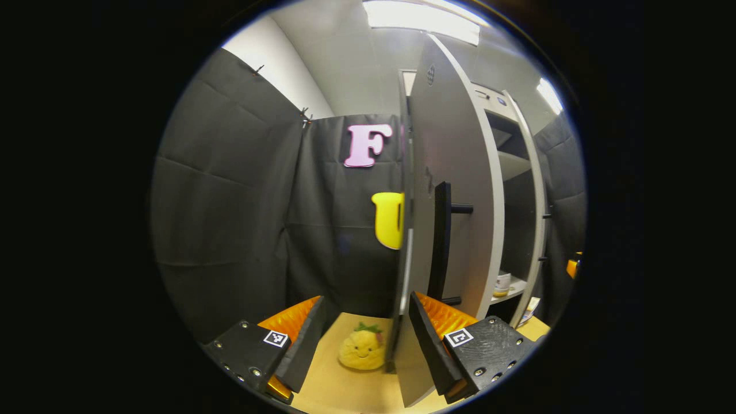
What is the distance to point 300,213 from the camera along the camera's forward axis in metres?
1.151

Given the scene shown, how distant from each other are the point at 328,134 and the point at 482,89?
1.047m

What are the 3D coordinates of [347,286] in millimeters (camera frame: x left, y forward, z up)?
(117, 1018, -523)

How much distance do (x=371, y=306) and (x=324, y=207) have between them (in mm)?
758

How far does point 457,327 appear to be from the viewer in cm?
8.0

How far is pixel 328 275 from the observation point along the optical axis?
105.6 cm

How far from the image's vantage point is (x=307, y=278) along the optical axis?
3.546ft

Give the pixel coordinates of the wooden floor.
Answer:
(339, 391)

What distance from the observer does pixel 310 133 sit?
122.8cm

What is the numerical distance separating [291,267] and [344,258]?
400 millimetres

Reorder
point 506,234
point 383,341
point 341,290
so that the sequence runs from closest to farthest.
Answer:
point 383,341
point 506,234
point 341,290

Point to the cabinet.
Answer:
(512,167)

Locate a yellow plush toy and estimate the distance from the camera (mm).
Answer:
(361, 348), 448 mm

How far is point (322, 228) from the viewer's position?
1.108m

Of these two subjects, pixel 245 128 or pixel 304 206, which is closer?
pixel 245 128

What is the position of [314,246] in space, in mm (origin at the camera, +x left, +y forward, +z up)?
(328, 1102, -262)

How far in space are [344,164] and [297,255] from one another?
0.737 m

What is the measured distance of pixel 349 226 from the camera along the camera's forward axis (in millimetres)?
1078

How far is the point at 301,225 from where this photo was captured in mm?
1137

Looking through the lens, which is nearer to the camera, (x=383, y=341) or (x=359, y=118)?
(x=383, y=341)
